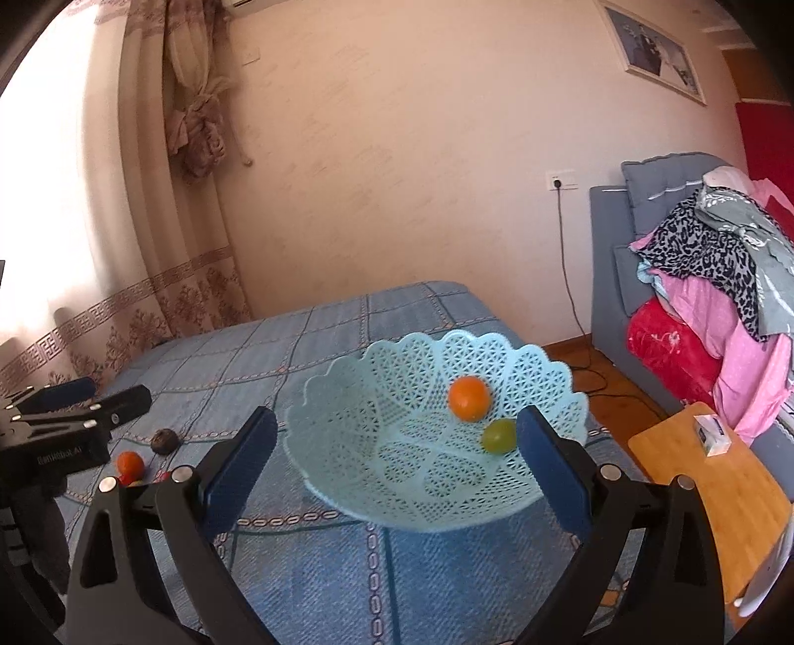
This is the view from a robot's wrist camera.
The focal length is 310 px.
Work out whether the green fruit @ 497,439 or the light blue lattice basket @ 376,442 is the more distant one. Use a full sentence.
Of the green fruit @ 497,439 and the light blue lattice basket @ 376,442, the one farther from the camera is the light blue lattice basket.
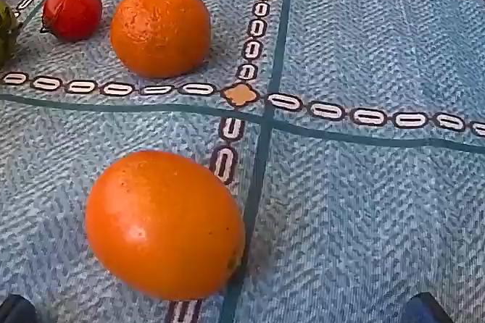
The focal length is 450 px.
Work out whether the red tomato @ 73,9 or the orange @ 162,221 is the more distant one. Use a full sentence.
Of the red tomato @ 73,9 and the orange @ 162,221, the one farther from the camera is the red tomato.
